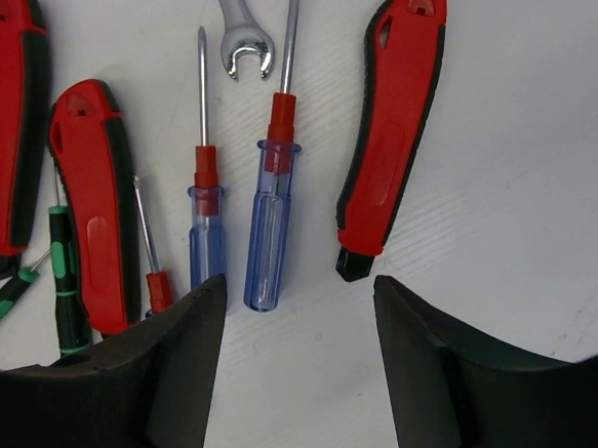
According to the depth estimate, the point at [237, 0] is 21.3 cm from the camera.
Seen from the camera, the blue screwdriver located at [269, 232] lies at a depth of 21.6 cm.
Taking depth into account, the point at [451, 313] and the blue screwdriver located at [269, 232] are 12.0 cm apart.
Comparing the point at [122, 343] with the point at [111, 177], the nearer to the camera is the point at [122, 343].
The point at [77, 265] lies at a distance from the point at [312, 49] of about 17.6 cm.
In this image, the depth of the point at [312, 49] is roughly 21.7 cm.
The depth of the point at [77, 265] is 22.5 cm.
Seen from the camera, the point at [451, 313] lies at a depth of 23.9 cm.
